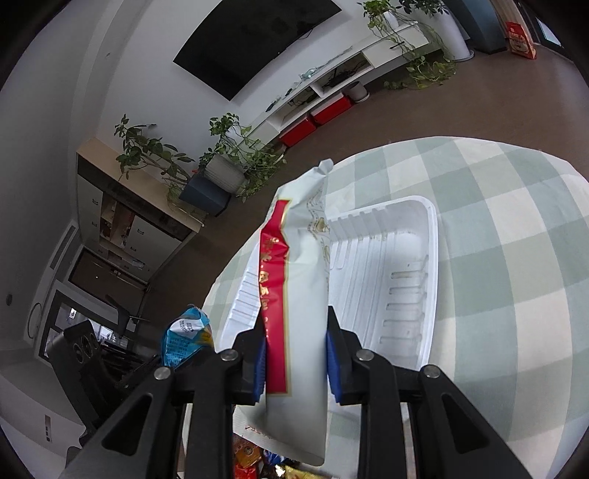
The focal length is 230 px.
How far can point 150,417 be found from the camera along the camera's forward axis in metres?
0.043

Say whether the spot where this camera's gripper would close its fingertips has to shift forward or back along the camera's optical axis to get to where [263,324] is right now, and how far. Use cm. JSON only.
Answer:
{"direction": "back", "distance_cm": 2.7}

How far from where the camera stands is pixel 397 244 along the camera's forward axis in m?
0.207

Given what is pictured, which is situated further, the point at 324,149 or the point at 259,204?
the point at 259,204

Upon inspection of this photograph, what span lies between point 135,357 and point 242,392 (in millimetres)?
3934

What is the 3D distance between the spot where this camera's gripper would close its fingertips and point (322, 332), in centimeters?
3.4

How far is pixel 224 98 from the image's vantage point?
1.676m

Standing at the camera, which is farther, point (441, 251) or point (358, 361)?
point (441, 251)

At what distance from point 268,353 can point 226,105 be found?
2306mm

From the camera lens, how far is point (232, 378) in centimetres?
7.1

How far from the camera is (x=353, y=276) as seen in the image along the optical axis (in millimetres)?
230

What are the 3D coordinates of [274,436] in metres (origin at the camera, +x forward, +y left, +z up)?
(0.083, 0.010, -0.088)

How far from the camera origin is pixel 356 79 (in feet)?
4.580

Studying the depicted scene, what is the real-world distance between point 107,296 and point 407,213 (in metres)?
3.925

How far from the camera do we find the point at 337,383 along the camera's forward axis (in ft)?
0.232

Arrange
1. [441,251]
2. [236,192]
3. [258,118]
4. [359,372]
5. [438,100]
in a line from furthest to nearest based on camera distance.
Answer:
[236,192]
[258,118]
[438,100]
[441,251]
[359,372]

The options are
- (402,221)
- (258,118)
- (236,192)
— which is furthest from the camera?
(236,192)

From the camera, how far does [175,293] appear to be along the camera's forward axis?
2.481 metres

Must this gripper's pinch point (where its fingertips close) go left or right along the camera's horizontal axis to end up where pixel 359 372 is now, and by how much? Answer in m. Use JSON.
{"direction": "right", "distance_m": 0.022}

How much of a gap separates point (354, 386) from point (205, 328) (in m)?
0.142

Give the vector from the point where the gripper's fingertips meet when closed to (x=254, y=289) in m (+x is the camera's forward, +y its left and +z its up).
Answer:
(0.210, 0.065, -0.016)

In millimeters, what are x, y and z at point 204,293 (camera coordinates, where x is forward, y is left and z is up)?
(1813, 788, -326)

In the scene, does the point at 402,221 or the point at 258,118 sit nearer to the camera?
the point at 402,221

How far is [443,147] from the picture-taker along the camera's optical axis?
21.3 centimetres

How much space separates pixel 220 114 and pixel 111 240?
3689 mm

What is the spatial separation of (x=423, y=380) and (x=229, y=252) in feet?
5.989

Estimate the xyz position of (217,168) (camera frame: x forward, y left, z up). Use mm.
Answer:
(2031, 783, 861)
